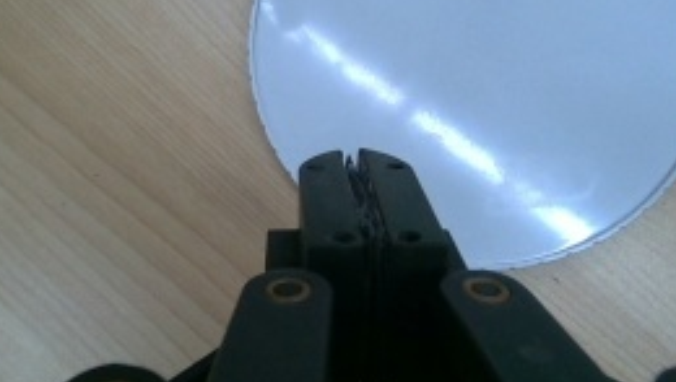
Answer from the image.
Input: Tell me how far into the scene the spot at (422, 214) sits, measured from the camera.
A. 89 centimeters
B. 19 centimeters
C. 41 centimeters
D. 9 centimeters
Output: D
Input: Estimate depth: the spot at (237, 133).
A. 12 centimeters
B. 23 centimeters
C. 44 centimeters
Output: B
Input: Quick one: depth of the spot at (448, 274)?
A. 4 centimeters
B. 2 centimeters
C. 1 centimeter
D. 8 centimeters
Output: D
Input: is the spot at (193, 266) closer than 60 centimeters to the camera
A. No
B. Yes
Output: B
Input: Find the depth of the spot at (500, 14).
A. 43 centimeters
B. 11 centimeters
C. 21 centimeters
Output: C
Input: please estimate depth for the spot at (648, 37)
A. 21 centimeters
B. 11 centimeters
Output: A
Input: What is the depth value of the spot at (175, 242)?
A. 6 centimeters
B. 12 centimeters
C. 23 centimeters
Output: C
Input: Checking: how far is the spot at (648, 37) from the spot at (422, 214)?
A. 16 centimeters
B. 42 centimeters
C. 26 centimeters
Output: A
